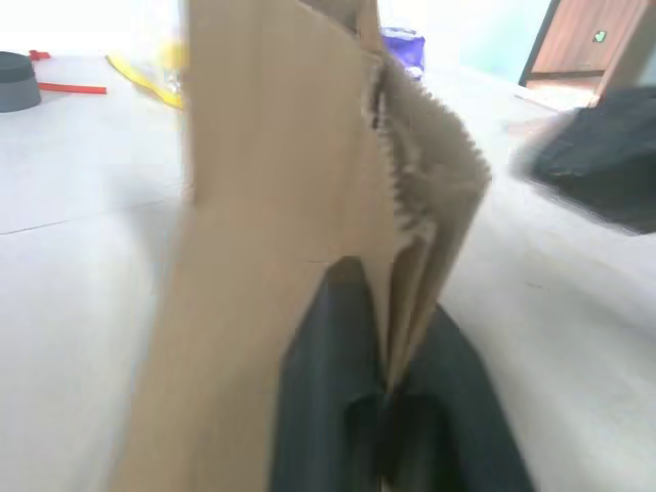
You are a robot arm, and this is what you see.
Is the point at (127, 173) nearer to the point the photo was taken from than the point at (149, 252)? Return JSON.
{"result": false}
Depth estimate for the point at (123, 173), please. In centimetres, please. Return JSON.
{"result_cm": 30.3}
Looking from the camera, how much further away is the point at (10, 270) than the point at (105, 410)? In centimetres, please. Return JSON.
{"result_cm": 5.5}
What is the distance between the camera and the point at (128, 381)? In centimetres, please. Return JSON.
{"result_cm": 16.4}
